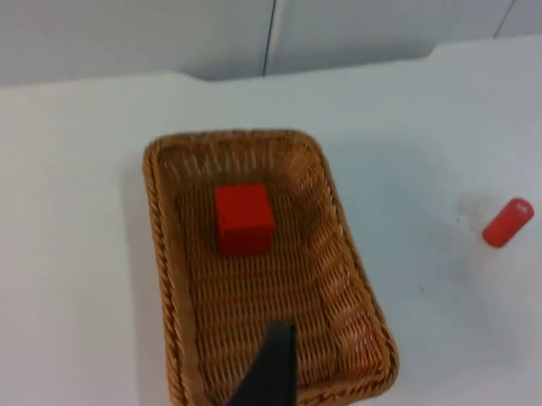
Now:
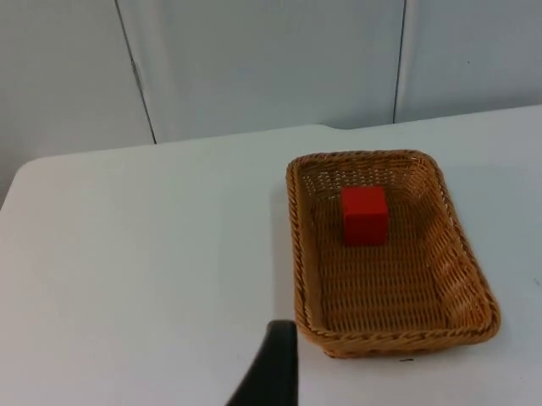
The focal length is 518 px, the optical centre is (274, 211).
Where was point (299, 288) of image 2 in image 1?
[171, 344]
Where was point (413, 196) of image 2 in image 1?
[295, 185]
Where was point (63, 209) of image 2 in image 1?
out of view
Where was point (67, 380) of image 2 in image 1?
out of view
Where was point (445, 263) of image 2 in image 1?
[335, 280]
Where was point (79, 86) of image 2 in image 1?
out of view
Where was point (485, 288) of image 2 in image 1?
[381, 321]
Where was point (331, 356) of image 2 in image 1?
out of view
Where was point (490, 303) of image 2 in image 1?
[387, 341]
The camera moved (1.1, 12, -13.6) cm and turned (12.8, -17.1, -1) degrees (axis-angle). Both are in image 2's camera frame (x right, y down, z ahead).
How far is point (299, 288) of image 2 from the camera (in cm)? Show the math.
In image 1: (171, 344)
Lens distortion: small
Corrected for the turn = (171, 344) rotated by (-12.8, 17.1, 1) degrees = (322, 474)
Parallax in y = 474 - 288 = 186 px
Pixels from centre = 474 - 211 = 263 px
Depth = (focal length * move down - pixels from centre * move ahead) / parallax = (518 * 12 - 263 * (-13.6)) / 186 = (6216 - (-3576.8)) / 186 = 9792.8 / 186 = 52.6 cm
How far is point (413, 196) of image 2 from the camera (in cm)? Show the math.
In image 1: (295, 185)
Lens distortion: small
Corrected for the turn = (295, 185) rotated by (-12.8, 17.1, 1) degrees = (458, 306)
Parallax in y = 306 - 196 = 110 px
Pixels from centre = 306 - 211 = 95 px
Depth = (focal length * move down - pixels from centre * move ahead) / parallax = (518 * 12 - 95 * (-13.6)) / 110 = (6216 - (-1292)) / 110 = 7508 / 110 = 68.3 cm
